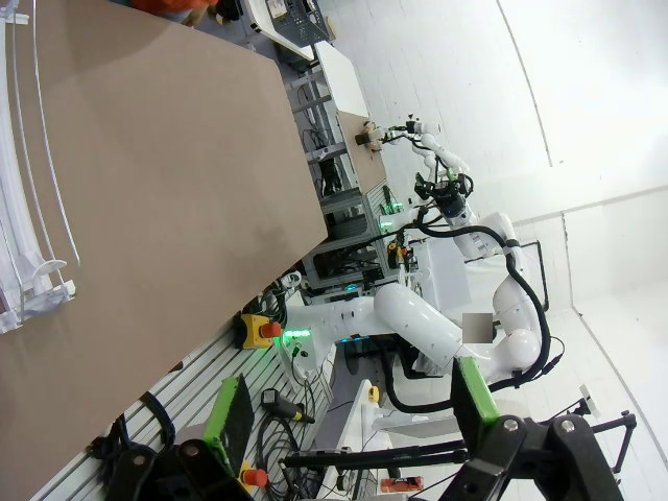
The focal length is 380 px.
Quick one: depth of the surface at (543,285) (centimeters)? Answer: 416.3 cm.
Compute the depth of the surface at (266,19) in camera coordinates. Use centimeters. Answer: 107.9 cm.
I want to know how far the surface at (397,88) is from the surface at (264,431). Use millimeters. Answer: 4095 mm.
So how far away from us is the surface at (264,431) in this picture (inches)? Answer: 34.6 in.
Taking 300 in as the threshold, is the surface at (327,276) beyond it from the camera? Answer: No.
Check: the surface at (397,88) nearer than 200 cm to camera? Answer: No.
